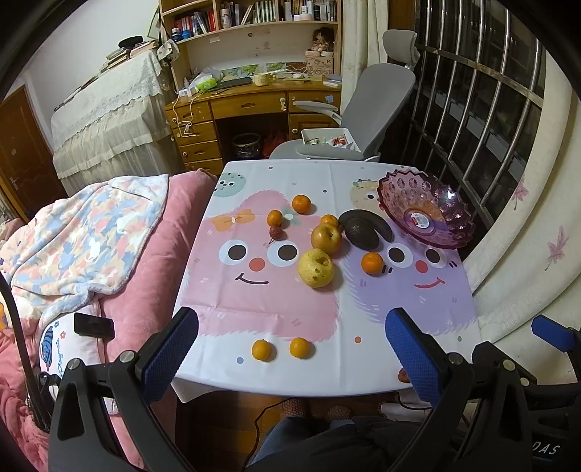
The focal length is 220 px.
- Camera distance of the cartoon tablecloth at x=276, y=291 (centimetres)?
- It's 43.0 centimetres away.
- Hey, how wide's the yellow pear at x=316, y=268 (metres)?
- About 0.067 metres across.
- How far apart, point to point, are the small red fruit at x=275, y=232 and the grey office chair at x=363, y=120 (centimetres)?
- approx 68.7 centimetres
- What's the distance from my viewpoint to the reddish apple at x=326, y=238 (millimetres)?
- The camera is 432 millimetres from the reddish apple at x=326, y=238.
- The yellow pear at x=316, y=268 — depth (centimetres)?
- Approximately 38.9 centimetres.
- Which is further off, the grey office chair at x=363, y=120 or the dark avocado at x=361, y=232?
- The grey office chair, by depth.
